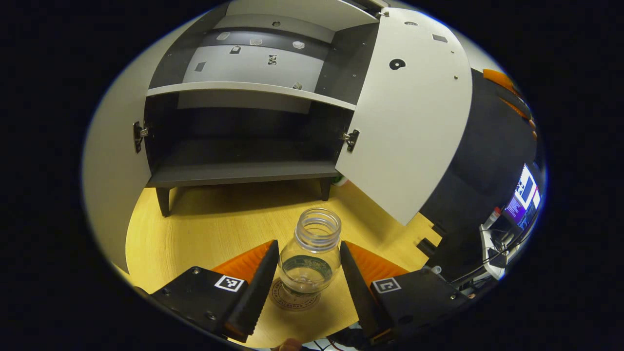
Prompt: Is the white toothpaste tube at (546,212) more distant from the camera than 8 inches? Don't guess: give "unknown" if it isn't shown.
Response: unknown

Prompt: Locate a cabinet and estimate the distance from the camera (inches). Don't guess: give "unknown" if it isn't shown.
Response: (243,170), 11.6 inches

Prompt: How much more remote from the camera is the spot at (304,186) than the spot at (363,273)? Tell me briefly.
Response: About 15.7 inches further away.

Prompt: Depth estimate for the yellow table at (204,233), please. Tell me briefly. Don't guess: give "unknown" if it isn't shown.
Response: Roughly 9.9 inches from the viewpoint.

Prompt: Check which of the spot at (220,263) and the spot at (428,225) is farther from the camera. Answer in a sentence.
Response: It's the spot at (428,225).

